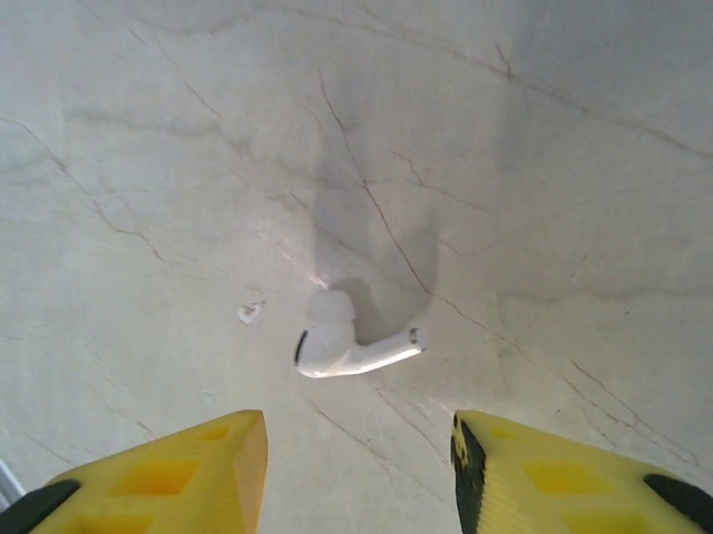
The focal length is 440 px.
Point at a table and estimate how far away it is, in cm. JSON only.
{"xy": [534, 166], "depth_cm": 9.3}
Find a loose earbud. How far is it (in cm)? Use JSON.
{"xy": [351, 346], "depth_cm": 11.0}
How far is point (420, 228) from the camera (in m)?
0.10
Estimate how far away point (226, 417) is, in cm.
8.5
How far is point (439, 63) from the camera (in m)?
0.10
